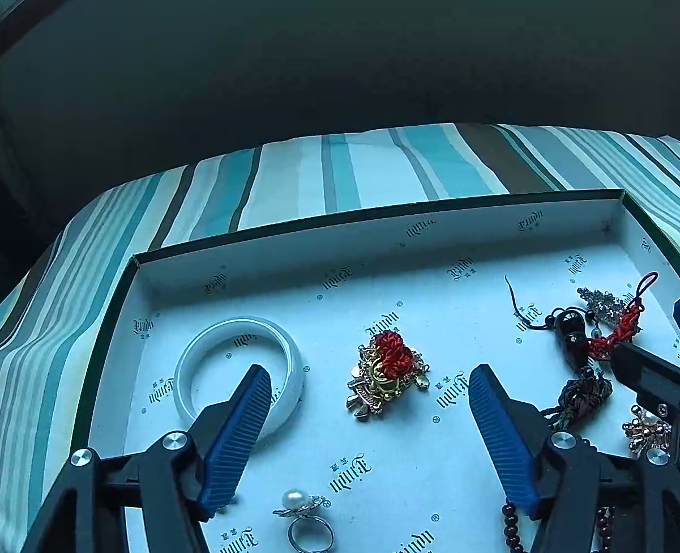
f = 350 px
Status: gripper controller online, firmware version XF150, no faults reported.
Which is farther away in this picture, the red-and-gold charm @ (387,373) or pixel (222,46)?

pixel (222,46)

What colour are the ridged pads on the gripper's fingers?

Dark blue

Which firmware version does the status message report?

XF150

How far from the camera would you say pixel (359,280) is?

0.197 metres

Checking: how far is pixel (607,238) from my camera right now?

0.190 metres

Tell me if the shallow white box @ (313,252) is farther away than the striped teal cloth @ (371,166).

no

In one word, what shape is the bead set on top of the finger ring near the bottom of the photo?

Round

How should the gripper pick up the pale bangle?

Gently, by its rim

